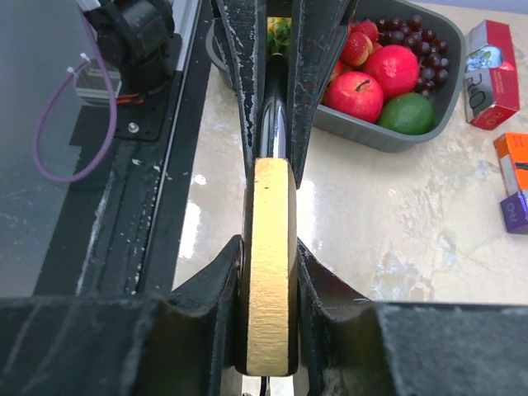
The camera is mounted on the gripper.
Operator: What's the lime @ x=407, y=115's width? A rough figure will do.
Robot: 6 cm
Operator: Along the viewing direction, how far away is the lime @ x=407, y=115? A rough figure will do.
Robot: 42 cm
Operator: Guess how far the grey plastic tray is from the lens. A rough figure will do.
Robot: 43 cm
